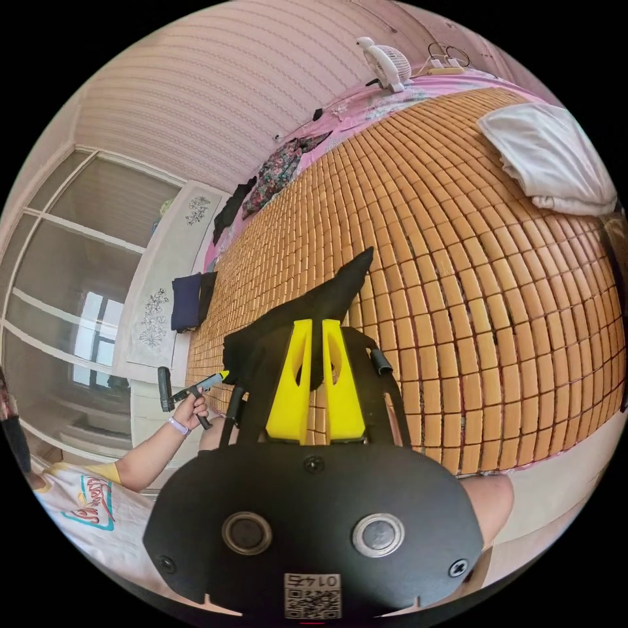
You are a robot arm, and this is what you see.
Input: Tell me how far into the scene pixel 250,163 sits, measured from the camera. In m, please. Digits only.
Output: 1.309
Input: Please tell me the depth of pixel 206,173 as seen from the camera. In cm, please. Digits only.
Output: 131.4
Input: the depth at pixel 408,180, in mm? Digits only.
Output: 258
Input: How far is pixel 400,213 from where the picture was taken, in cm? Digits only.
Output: 26.0
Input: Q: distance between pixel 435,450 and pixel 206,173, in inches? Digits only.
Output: 93.1
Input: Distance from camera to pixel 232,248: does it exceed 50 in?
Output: no
